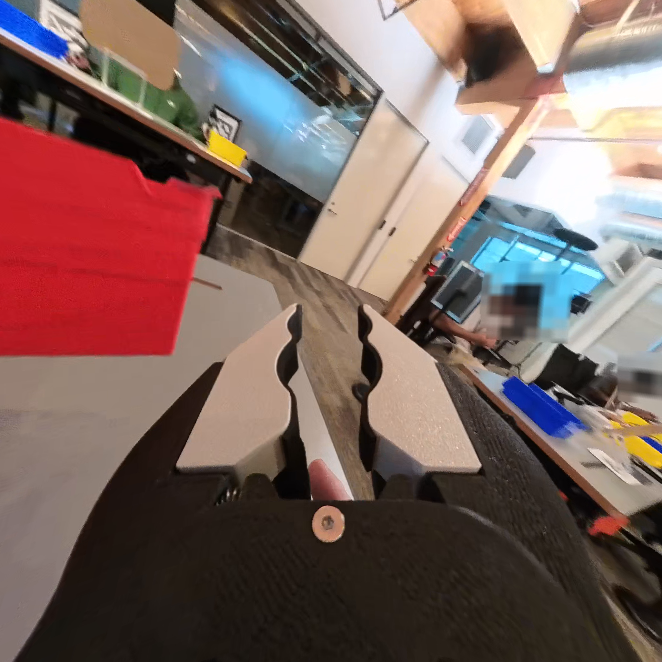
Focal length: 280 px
From the look of it, point column 167, row 391 is 0.34 meters from the camera.
Along the camera's viewing axis, point column 120, row 76 is 1.43 meters out.
Point column 402, row 47 has a depth from the camera of 3.29 meters.
The depth of point column 547, row 206 is 3.91 meters.
